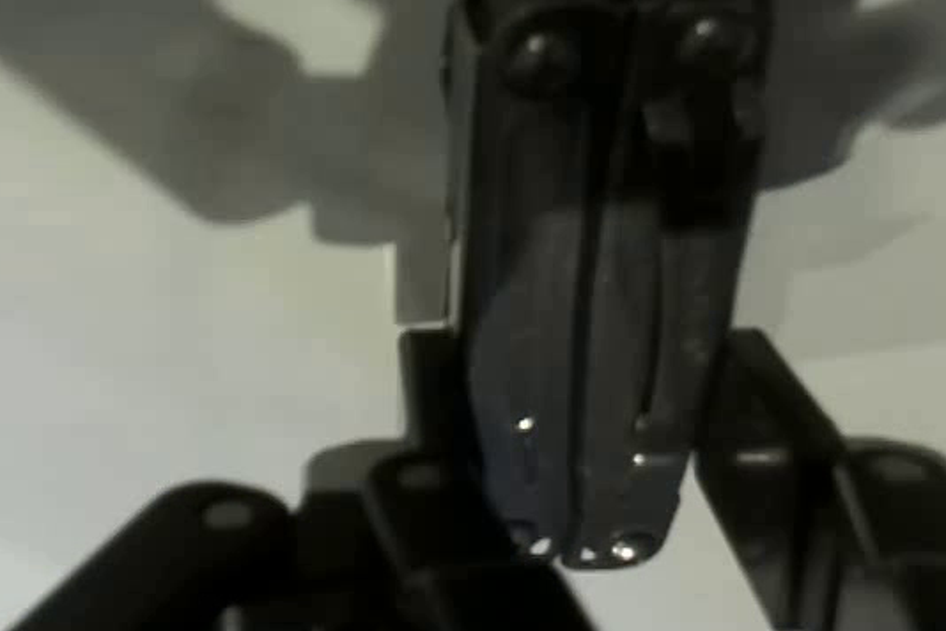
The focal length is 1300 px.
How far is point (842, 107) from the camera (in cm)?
16.8
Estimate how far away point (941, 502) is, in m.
0.122
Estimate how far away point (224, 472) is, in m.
0.210
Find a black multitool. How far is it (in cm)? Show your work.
Location: (597, 215)
Endpoints: (452, 229), (743, 253)
Size in pixels = √((743 − 452)² + (253 − 229)²) = 292 px
Actual size ≈ 3.2 cm
Depth = focal length × actual size ÷ size in pixels = 1300 × 3.2 ÷ 292 = 14.2 cm
